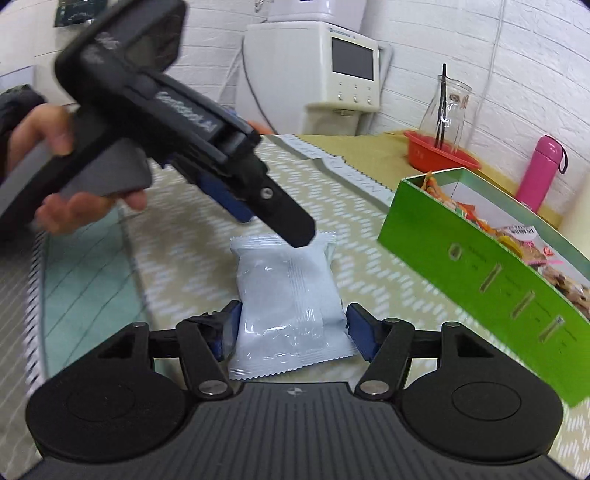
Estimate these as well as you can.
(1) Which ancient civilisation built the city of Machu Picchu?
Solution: The Inca civilisation
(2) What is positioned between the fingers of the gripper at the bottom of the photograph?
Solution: A white sealed packet is positioned between the gripper's fingers.
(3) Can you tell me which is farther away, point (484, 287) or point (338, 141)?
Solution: point (338, 141)
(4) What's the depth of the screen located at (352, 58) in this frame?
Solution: 58.5 centimeters
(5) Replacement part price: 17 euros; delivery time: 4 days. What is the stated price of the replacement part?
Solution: The stated price of the replacement part is 17 euros.
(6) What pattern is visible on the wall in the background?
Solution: A brick pattern
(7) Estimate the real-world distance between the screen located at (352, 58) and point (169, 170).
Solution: 55.4 centimeters
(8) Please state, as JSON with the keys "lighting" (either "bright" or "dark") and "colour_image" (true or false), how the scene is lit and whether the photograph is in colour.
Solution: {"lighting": "bright", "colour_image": true}
